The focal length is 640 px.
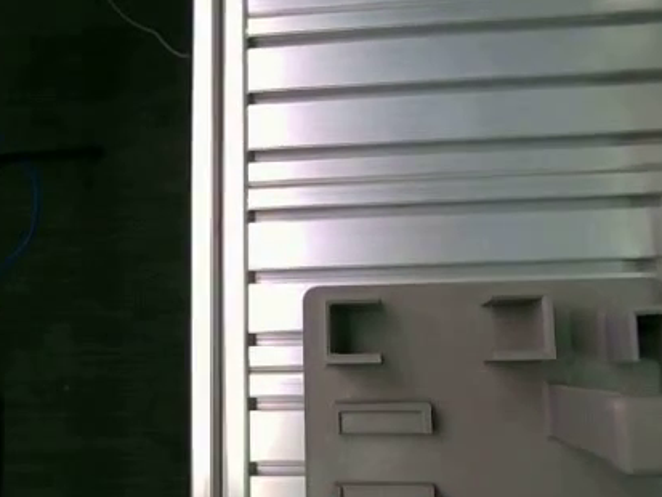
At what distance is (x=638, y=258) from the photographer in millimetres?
389

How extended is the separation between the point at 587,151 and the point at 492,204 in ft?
0.22

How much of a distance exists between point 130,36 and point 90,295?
0.56 m

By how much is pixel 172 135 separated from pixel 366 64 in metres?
0.96

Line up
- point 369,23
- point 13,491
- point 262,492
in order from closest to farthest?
1. point 262,492
2. point 369,23
3. point 13,491

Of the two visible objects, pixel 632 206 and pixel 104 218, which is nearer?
pixel 632 206

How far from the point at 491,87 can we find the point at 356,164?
99mm

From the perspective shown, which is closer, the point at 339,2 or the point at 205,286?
the point at 205,286

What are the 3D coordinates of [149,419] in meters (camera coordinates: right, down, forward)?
(-0.356, 0.336, 1.221)

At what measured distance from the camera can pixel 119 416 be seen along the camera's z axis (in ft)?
4.03

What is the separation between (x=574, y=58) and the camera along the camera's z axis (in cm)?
41.2

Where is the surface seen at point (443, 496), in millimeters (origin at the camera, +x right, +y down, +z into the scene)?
(66, 145, 366)

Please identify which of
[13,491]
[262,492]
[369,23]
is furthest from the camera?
[13,491]

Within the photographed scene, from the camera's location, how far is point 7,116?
53.13 inches

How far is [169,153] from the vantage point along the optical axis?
1.31m

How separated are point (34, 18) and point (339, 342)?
1.32 meters

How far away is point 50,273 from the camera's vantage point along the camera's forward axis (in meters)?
1.29

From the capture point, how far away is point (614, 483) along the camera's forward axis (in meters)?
0.36

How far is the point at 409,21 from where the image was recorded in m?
0.42

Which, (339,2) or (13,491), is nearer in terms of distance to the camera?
(339,2)

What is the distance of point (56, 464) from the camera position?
4.002 ft

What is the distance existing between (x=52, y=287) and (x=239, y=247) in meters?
1.02

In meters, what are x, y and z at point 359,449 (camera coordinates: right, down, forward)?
(0.017, 0.121, 0.375)
